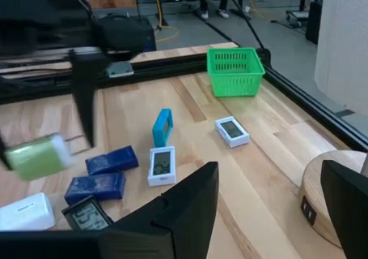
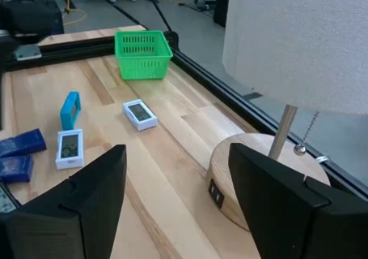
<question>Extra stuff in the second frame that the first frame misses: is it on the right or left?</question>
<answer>right</answer>
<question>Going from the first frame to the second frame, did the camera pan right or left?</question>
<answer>right</answer>
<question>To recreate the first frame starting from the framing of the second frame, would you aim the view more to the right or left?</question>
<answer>left</answer>
